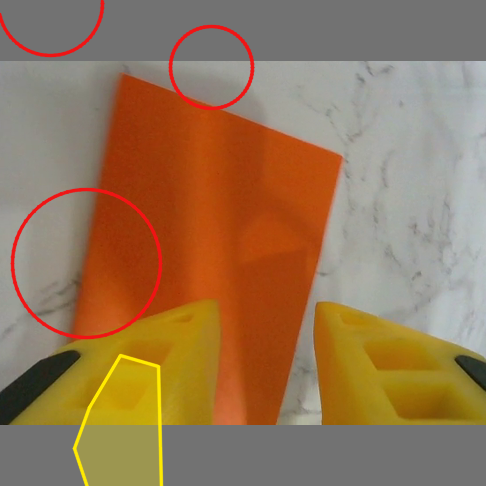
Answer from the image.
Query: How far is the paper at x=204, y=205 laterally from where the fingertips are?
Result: Left by 0.019 metres.
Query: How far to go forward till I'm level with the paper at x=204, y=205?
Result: 0.023 metres.
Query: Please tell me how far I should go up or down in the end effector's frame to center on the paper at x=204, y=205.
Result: Up by 0.023 metres.
